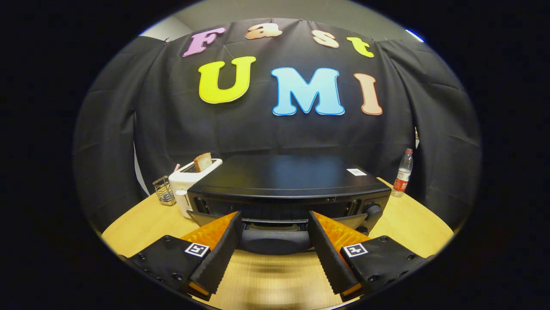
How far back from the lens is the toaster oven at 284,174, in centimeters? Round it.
That's 25 cm.
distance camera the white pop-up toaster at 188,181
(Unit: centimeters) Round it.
About 29 cm from the camera.
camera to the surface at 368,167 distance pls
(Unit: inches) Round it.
The camera is 28 in from the surface at 368,167.
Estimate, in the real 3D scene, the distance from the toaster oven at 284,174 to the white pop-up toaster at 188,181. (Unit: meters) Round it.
Estimated: 0.23 m.
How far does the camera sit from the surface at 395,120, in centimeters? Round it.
I'd estimate 65 cm.
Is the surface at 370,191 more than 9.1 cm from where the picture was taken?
yes
